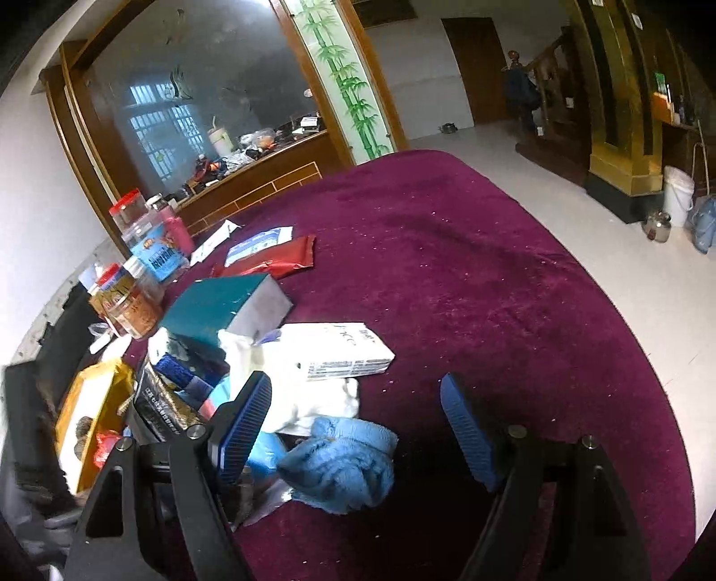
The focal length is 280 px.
From this vantage point, how far off is the blue towel at 345,461?
A. 0.023 metres
B. 0.011 metres
C. 0.112 metres
D. 0.051 metres
Answer:
C
What's the camera's distance to the red packet at 273,264?
A. 0.185 metres
B. 0.334 metres
Answer:
B
Range to the teal box at 219,304?
A. 0.233 metres
B. 0.127 metres
C. 0.427 metres
D. 0.069 metres
Answer:
A
From where this photo was taken, how far away is the white cloth at 313,398?
A. 0.292 metres
B. 0.083 metres
C. 0.156 metres
Answer:
C
how much behind the white carton at 340,349 is the maroon cloth at 470,277
A. 0.106 metres
B. 0.056 metres
Answer:
B
How far is the teal box at 219,304 from the white carton at 340,349?
A. 0.136 metres
B. 0.077 metres
Answer:
A
